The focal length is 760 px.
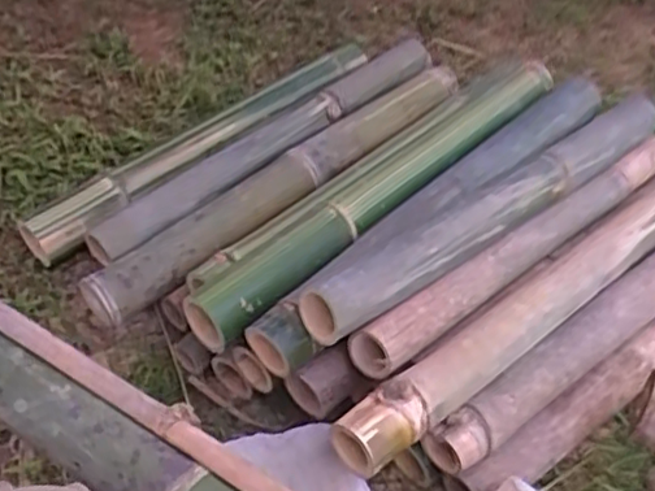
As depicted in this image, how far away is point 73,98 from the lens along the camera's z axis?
1.15 m

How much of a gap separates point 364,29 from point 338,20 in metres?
0.05

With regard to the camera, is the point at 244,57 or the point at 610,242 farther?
the point at 244,57

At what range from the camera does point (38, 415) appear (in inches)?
22.46

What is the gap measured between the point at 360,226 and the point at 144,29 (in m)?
0.69

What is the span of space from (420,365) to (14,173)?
0.62m

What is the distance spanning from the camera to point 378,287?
27.57 inches

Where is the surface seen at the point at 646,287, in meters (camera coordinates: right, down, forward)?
(0.354, 0.047, 0.846)

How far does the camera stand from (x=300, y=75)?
1.14 metres

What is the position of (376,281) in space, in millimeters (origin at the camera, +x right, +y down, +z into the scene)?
(45, 33, 698)

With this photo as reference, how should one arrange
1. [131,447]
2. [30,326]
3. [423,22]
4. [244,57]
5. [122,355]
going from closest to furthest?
[131,447], [30,326], [122,355], [244,57], [423,22]

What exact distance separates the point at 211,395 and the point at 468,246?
32.3cm

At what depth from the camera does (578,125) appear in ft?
3.22

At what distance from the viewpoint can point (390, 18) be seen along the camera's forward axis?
1.45m

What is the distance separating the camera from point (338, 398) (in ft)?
2.49

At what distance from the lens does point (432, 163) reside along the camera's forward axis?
0.91 meters

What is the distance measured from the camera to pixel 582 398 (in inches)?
31.04

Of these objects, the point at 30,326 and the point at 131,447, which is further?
the point at 30,326

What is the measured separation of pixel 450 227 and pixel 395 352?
0.463 feet

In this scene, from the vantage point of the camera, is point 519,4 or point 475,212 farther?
point 519,4

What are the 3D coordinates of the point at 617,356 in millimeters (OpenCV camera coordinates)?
(310, 119, 815)

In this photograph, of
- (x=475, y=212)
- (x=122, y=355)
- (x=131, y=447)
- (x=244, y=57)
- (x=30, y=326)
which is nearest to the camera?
(x=131, y=447)

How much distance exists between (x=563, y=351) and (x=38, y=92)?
0.84 meters
